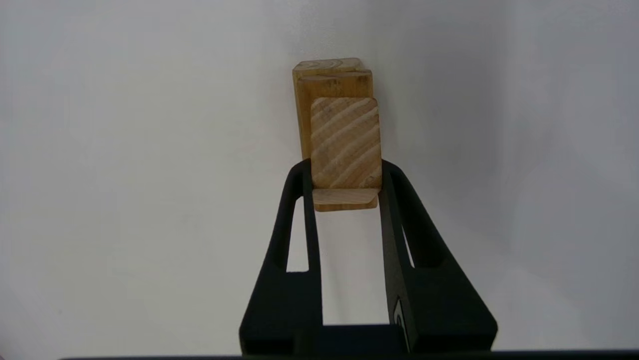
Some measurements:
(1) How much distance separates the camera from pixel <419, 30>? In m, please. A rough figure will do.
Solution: about 0.15 m
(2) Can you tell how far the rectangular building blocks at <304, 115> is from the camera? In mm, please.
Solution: about 123 mm
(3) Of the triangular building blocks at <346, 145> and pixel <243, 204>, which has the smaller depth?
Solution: the triangular building blocks at <346, 145>
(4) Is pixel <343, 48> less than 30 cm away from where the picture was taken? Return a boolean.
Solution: true
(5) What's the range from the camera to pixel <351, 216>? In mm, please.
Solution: about 203 mm
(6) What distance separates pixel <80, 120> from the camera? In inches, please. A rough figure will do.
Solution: about 8 in
